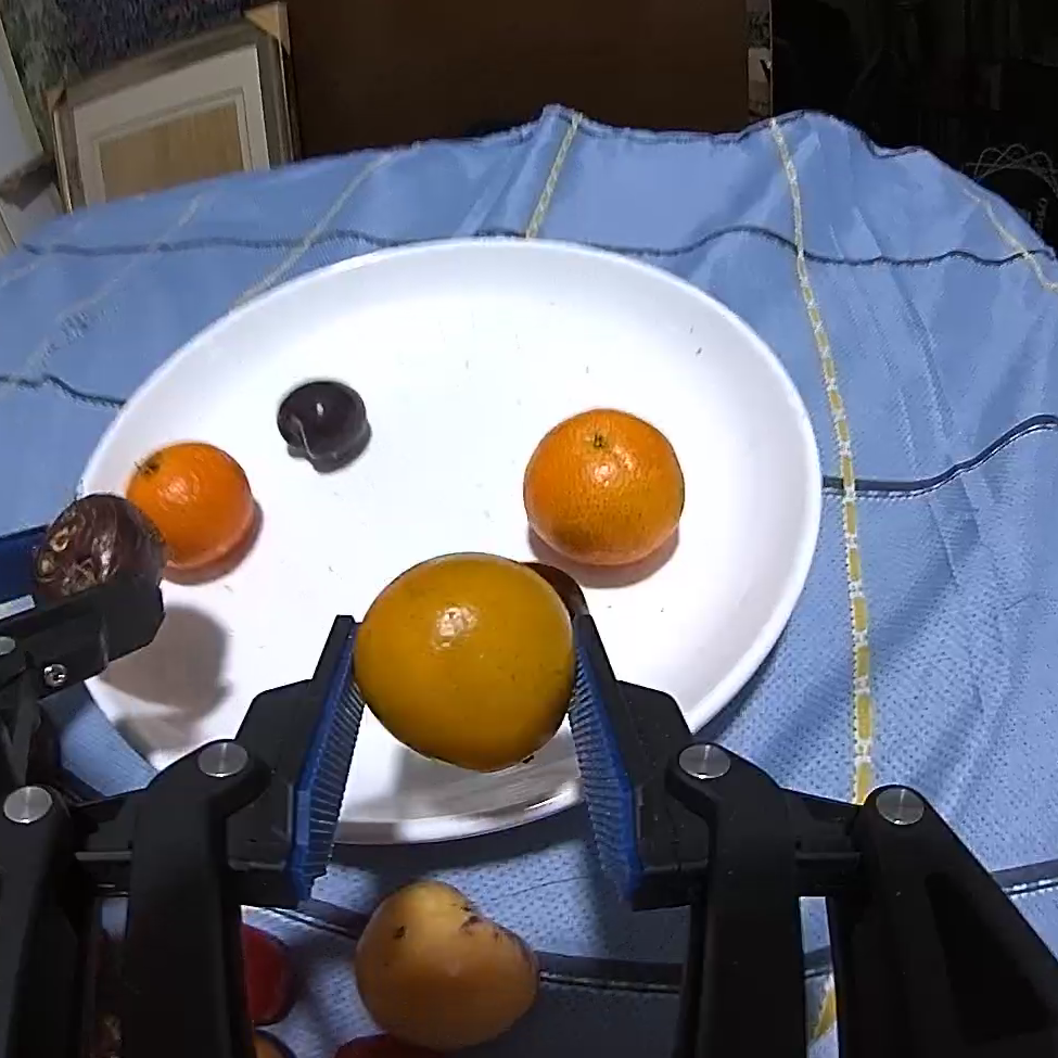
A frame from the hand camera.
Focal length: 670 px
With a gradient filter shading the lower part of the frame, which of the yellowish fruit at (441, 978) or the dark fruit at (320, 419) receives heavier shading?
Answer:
The yellowish fruit.
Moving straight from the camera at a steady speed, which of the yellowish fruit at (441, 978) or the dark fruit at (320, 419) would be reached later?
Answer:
The dark fruit.
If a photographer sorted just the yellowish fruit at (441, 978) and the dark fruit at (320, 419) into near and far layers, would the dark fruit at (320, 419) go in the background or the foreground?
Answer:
The background.
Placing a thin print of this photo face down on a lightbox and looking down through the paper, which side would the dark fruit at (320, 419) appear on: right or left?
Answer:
Right.
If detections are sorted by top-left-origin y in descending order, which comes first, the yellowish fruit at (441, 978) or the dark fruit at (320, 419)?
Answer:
The yellowish fruit.
